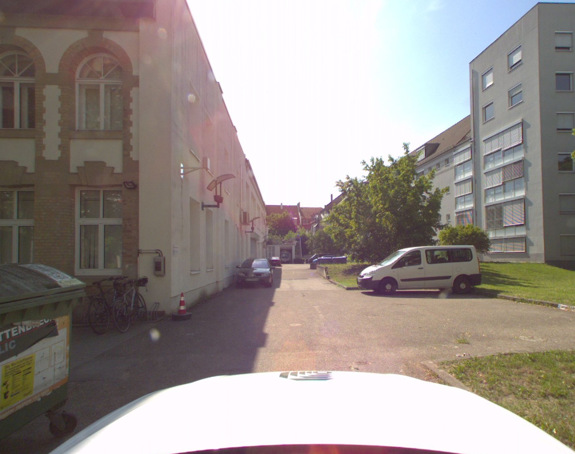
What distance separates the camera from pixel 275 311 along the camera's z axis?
857 cm

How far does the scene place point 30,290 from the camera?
94.0 inches

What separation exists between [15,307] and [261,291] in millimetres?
11402

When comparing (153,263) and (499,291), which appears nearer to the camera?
(153,263)

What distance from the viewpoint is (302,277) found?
23.5 m

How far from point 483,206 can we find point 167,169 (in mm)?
30237

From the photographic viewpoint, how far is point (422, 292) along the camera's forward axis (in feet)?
41.6

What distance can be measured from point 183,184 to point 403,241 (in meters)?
14.7

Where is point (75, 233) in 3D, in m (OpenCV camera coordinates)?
(-5.39, 0.20, 8.43)

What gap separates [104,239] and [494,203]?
30.5 metres

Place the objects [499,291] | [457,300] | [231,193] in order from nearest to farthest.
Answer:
1. [457,300]
2. [499,291]
3. [231,193]

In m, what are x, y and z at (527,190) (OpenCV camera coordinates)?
(19.03, -2.82, 24.96)

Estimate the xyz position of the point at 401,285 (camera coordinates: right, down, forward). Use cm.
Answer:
(449, 229, 1235)

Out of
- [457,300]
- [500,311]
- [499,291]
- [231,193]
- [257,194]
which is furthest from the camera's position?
[257,194]

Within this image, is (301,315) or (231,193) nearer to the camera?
(301,315)

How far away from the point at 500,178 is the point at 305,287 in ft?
74.1

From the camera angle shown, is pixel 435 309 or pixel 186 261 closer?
pixel 435 309

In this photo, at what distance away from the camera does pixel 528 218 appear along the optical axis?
24731 mm

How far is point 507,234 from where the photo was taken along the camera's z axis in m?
26.8

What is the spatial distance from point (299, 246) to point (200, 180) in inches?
2540

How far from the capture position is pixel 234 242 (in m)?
18.0

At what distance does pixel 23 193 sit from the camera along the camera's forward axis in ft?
29.5

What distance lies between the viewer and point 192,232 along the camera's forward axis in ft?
35.8
